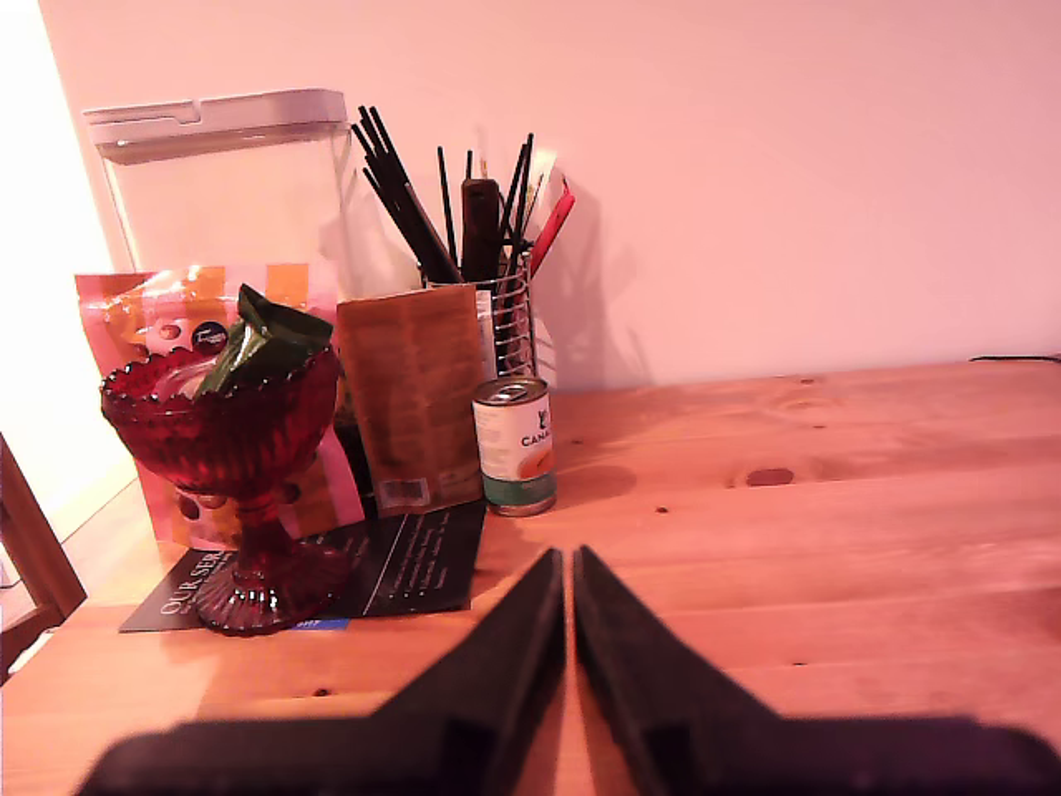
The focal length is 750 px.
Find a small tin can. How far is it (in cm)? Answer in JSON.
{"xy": [514, 423], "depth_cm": 49.7}
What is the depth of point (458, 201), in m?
0.69
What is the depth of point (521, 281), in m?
0.59
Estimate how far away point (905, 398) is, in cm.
66.5
